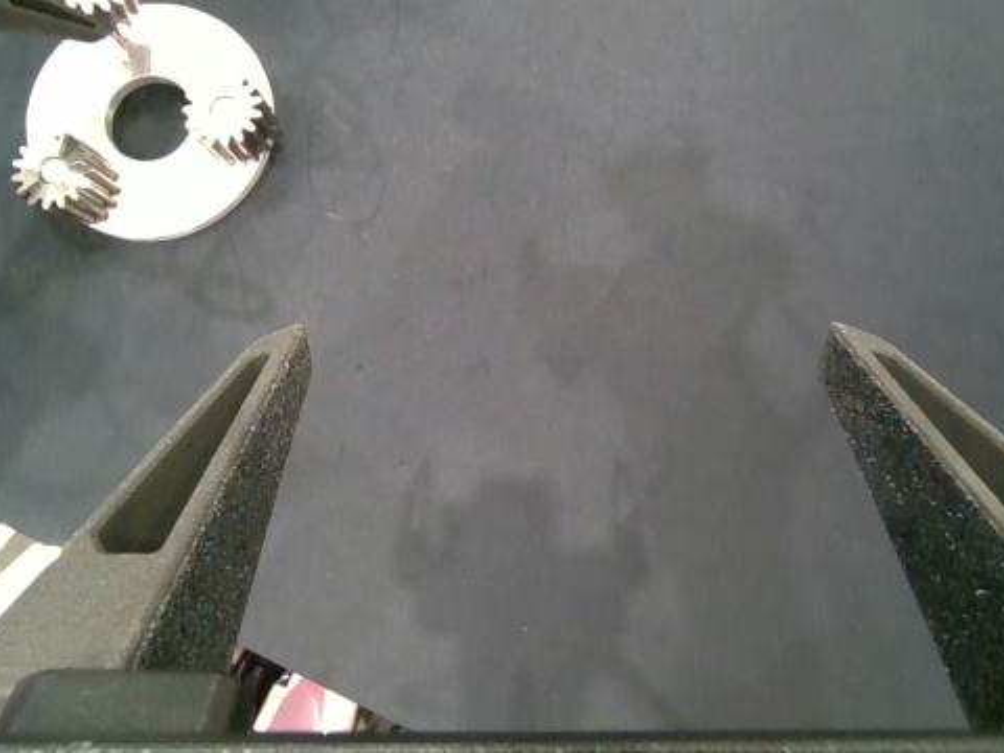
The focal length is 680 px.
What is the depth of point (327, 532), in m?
0.360
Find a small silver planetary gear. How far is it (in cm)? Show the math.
Position in the image: (170, 195)
Edges: (31, 92), (271, 151)
Apparent size = sqrt((271 - 31)^2 + (151 - 92)^2) = 247 px
Physical size ≈ 14.1 cm
Distance from the camera = focal length * physical size / apparent size = 680 * 14.1 / 247 = 38.8 cm
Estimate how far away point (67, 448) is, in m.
0.365
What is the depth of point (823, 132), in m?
0.382
